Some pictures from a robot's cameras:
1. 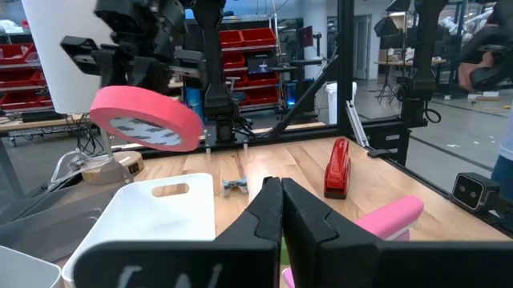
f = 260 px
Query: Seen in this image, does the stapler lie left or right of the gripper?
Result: right
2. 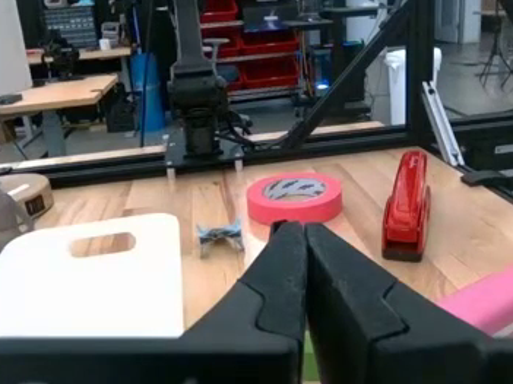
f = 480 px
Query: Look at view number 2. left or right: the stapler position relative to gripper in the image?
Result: right
